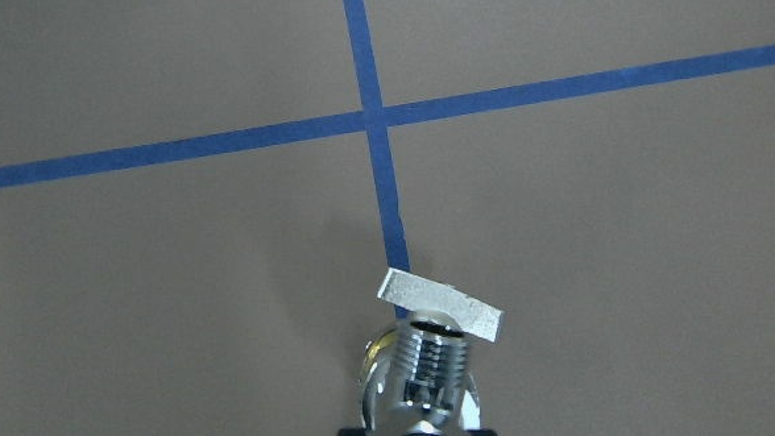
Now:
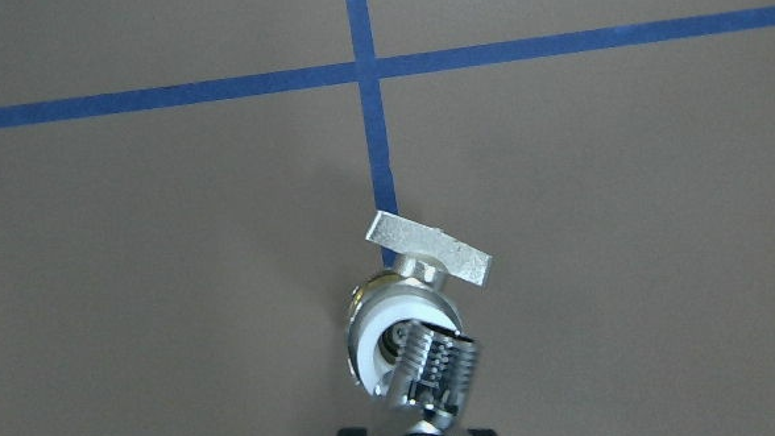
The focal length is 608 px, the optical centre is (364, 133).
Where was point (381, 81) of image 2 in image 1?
[389, 129]
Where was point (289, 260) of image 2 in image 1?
[301, 311]
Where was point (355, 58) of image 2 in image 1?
[362, 107]
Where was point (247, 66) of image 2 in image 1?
[255, 118]
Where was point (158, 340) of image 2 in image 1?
[174, 394]
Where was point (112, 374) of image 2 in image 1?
[129, 429]
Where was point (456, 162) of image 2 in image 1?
[466, 209]
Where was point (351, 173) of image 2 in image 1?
[361, 222]
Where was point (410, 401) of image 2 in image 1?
moved
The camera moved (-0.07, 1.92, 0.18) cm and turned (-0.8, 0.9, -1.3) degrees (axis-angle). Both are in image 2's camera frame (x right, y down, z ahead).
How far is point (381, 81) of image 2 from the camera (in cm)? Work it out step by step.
Match in image 1: (389, 129)
Lens distortion: small
With the camera's turn undone = (389, 129) rotated by (0.8, -0.9, 1.3) degrees = (380, 121)
Shift in y = 121 − 81 = 40 px
Pixels from centre = 121 − 133 = -12 px
Depth = (focal length × move down − pixels from centre × move ahead) ÷ shift = (608 × 1.92 − (-12) × 0.18) ÷ 40 = (1167.36 − (-2.16)) ÷ 40 = 1169.52 ÷ 40 = 29.2 cm
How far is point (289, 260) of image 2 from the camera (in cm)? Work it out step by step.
Match in image 1: (301, 311)
Lens distortion: small
With the camera's turn undone = (301, 311) rotated by (0.8, -0.9, 1.3) degrees = (288, 301)
Shift in y = 301 − 260 = 41 px
Pixels from centre = 301 − 133 = 168 px
Depth = (focal length × move down − pixels from centre × move ahead) ÷ shift = (608 × 1.92 − 168 × 0.18) ÷ 41 = (1167.36 − 30.24) ÷ 41 = 1137.12 ÷ 41 = 27.7 cm
